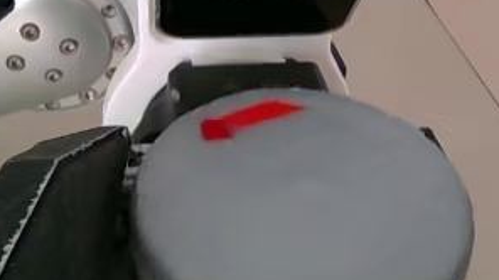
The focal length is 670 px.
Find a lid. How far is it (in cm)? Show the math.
Location: (299, 206)
Edge pixels: (139, 232), (472, 232)
Span in pixels = 472 - 139 = 333 px
True span ~ 4.3 cm
Depth = focal length * true span / span in pixels = 670 * 4.3 / 333 = 8.7 cm
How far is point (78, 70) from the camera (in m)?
0.213
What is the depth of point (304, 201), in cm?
8.7
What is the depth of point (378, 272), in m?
0.078
